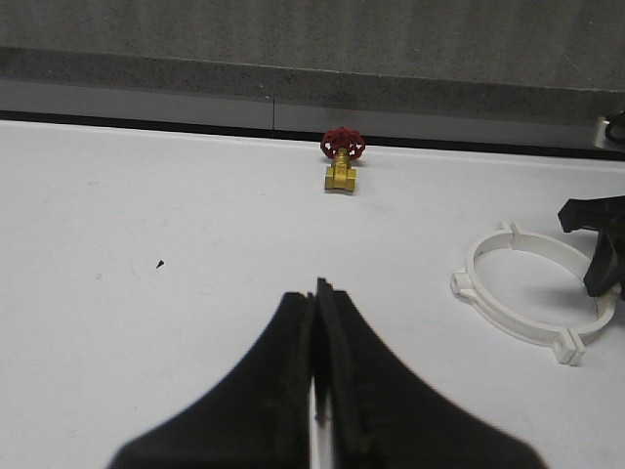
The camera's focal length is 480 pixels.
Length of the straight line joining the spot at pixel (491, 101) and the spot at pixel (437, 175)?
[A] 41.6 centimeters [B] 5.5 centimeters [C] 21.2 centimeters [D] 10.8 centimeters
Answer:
D
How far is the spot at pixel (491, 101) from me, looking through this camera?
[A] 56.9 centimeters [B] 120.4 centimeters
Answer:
A
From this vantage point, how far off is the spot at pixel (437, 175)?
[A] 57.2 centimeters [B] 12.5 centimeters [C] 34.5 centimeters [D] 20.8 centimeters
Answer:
A
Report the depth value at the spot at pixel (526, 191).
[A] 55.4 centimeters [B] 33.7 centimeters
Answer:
A
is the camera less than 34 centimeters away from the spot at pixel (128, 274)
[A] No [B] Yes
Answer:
A
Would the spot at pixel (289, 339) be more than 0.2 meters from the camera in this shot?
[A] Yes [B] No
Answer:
B
